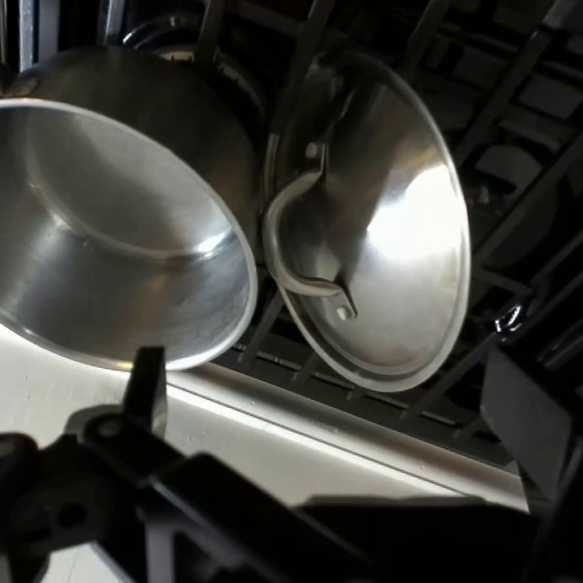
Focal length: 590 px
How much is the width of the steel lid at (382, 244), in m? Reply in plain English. In reality, the steel lid at (382, 244) is 0.107 metres wide.
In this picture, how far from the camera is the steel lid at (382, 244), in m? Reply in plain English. From the lens, the steel lid at (382, 244) is about 0.304 metres away.
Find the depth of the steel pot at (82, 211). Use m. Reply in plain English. Along the camera's viewing axis, the steel pot at (82, 211) is 0.422 metres out.
